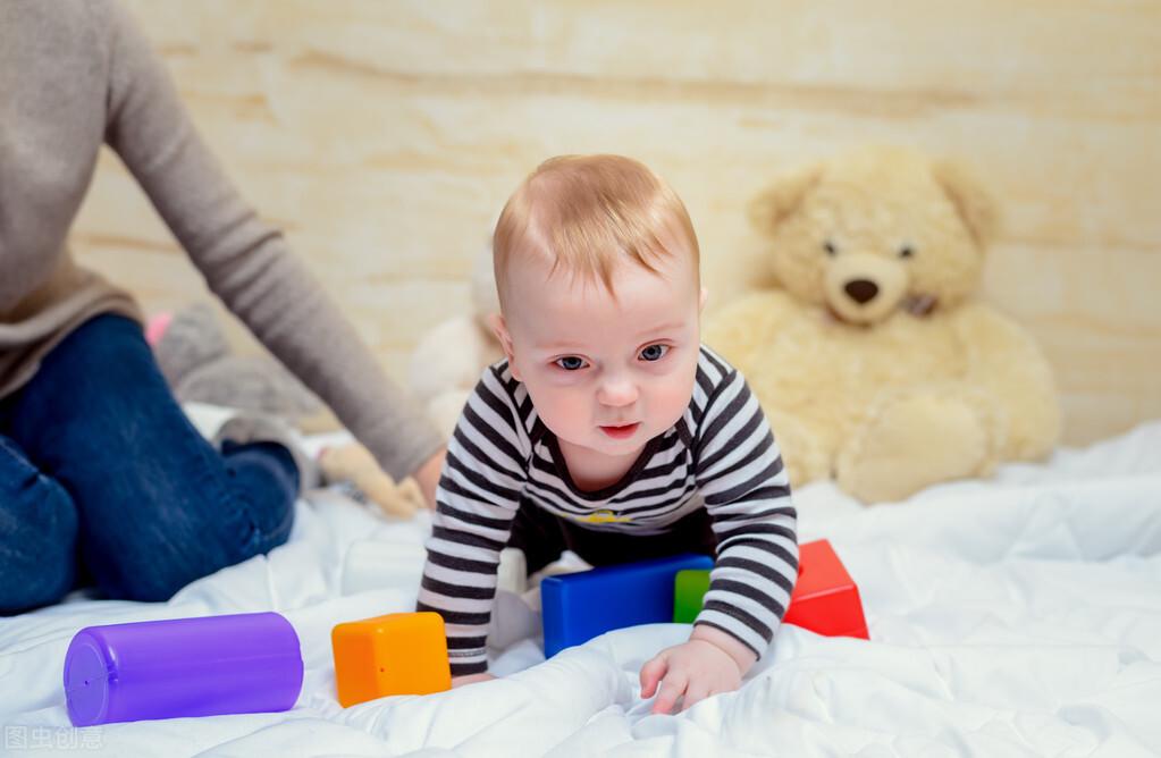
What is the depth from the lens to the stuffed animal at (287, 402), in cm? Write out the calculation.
Edges: (150, 318), (403, 516)
True size across the line of sight ≈ 44.3 cm
Size in the image = √((403 - 150)² + (516 - 318)²) = 321 px
Focal length ≈ 1080 px
Depth = focal length · true size / size in the image = 1080 · 44.3 / 321 = 149.0 cm
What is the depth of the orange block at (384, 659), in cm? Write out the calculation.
Edges: (333, 666), (447, 648)
True size across the line of sight ≈ 8.0 cm
Size in the image = √((447 - 333)² + (666 - 648)²) = 115 px
Depth = focal length · true size / size in the image = 1080 · 8.0 / 115 = 75.1 cm
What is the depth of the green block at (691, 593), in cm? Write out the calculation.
Edges: (692, 569), (689, 623)
True size across the line of sight ≈ 4.3 cm
Size in the image = √((692 - 689)² + (623 - 569)²) = 54 px
Depth = focal length · true size / size in the image = 1080 · 4.3 / 54 = 86.0 cm
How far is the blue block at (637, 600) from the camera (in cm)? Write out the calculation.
Edges: (541, 618), (707, 589)
True size across the line of sight ≈ 13.2 cm
Size in the image = √((707 - 541)² + (618 - 589)²) = 169 px
Depth = focal length · true size / size in the image = 1080 · 13.2 / 169 = 84.4 cm
